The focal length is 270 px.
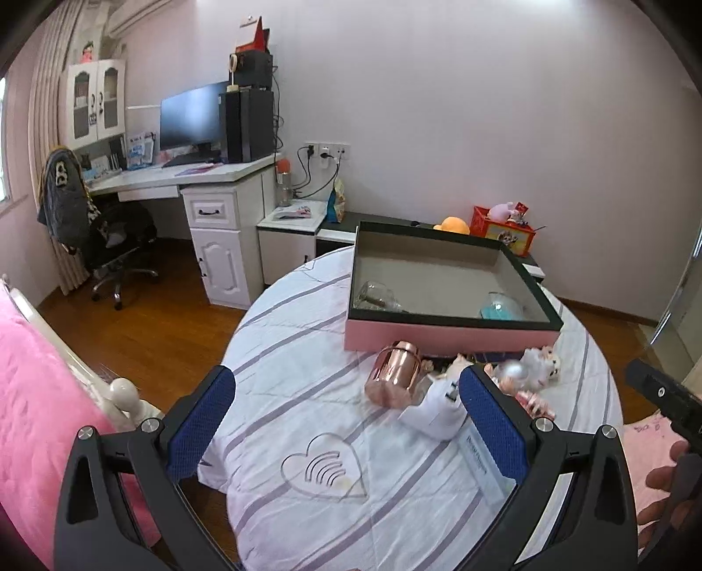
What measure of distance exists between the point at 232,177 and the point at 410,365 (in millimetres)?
1021

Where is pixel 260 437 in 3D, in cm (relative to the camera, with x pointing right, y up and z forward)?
(-7.3, -12.9, 20.2)

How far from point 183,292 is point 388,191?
1.359 metres

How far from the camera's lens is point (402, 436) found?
0.212m

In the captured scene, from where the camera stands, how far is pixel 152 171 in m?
1.208

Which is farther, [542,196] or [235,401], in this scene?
[542,196]

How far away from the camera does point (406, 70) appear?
1.006 m

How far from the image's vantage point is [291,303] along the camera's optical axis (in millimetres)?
353

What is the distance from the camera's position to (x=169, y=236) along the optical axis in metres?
1.857

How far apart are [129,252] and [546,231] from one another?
8.583 feet

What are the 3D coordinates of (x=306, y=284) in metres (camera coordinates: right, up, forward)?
(-0.054, 0.006, 0.390)

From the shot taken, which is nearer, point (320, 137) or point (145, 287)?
point (320, 137)

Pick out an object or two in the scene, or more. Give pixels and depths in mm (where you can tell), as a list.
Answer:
- blue clear bowl (503,306)
- copper cup (393,374): 229 mm
- office chair (114,237): 1149 mm
- clear glass bottle (375,297)

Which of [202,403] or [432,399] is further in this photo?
[432,399]

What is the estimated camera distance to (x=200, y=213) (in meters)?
1.056

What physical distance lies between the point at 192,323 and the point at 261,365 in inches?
48.73

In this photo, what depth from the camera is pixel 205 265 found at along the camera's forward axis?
4.033 feet

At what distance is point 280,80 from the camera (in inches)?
44.03
